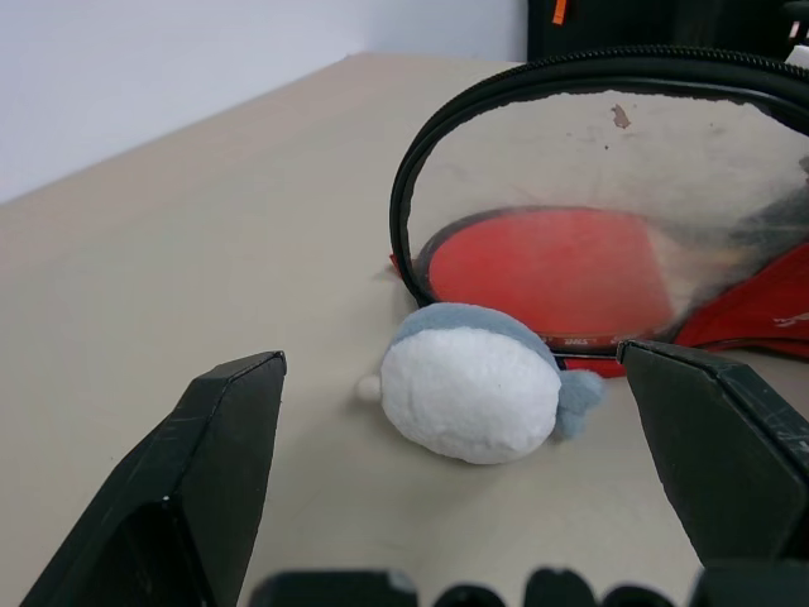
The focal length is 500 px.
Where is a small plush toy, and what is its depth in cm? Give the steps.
Pixel: (468, 385)
Edge pixels: (396, 334), (546, 436)
Apparent span = √((546 - 396)² + (436 - 334)²) = 181 px
Real span ≈ 7.1 cm
Depth = focal length × real span / apparent span = 500 × 7.1 / 181 = 19.6 cm
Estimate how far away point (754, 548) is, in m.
0.066
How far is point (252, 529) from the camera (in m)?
0.080
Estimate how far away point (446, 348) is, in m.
0.191
